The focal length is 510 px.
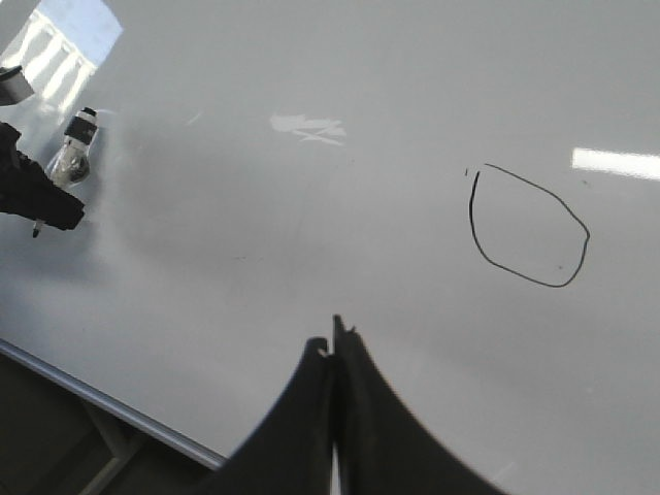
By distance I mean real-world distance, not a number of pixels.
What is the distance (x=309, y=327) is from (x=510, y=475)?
18.6cm

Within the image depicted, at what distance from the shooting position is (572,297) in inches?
13.28

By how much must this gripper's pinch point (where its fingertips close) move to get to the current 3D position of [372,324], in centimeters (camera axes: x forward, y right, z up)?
(29.1, 3.4, -3.9)

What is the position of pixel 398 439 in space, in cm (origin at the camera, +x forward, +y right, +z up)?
(7.3, 1.0, -2.9)

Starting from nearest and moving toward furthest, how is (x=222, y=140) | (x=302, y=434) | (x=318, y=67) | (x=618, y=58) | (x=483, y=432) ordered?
(x=302, y=434) → (x=618, y=58) → (x=483, y=432) → (x=318, y=67) → (x=222, y=140)

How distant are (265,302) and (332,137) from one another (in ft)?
0.518

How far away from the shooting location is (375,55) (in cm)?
39.3

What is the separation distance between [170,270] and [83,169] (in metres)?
0.143

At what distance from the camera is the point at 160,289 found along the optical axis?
516 mm

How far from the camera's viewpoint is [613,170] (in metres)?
0.323

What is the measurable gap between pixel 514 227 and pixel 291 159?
18.9 centimetres

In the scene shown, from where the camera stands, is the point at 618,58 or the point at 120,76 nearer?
the point at 618,58

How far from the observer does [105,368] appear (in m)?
0.565

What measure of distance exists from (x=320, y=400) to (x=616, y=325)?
1.002ft

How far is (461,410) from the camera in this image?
37.8 centimetres

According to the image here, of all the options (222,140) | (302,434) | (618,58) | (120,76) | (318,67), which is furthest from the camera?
(120,76)

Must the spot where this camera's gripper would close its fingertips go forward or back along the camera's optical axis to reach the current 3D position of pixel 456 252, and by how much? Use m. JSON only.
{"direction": "forward", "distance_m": 0.256}

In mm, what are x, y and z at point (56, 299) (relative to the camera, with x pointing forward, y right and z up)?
(595, -314, -74)

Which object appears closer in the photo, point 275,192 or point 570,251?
point 570,251

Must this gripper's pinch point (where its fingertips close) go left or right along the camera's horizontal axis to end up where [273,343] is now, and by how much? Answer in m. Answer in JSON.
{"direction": "left", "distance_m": 0.050}

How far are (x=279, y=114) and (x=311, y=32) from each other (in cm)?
7.1

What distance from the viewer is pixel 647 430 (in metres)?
0.321

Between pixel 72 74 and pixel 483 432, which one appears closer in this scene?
pixel 483 432

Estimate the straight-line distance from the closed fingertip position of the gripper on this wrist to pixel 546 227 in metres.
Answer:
0.271

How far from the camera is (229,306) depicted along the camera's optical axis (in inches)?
18.75

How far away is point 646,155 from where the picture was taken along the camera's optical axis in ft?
1.029

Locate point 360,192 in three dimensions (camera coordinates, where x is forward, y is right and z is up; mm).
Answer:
(406, 27, 35)
